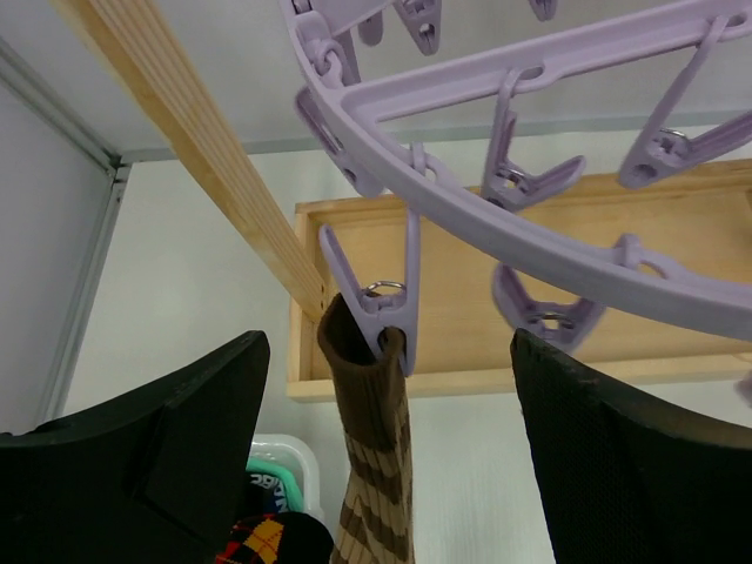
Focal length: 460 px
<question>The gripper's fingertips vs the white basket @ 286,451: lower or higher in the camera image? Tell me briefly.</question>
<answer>The gripper's fingertips are higher in the camera image.</answer>
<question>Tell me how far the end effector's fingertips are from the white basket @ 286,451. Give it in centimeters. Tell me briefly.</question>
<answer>roughly 30.3 centimeters</answer>
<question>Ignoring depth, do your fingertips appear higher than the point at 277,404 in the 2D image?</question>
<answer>yes</answer>
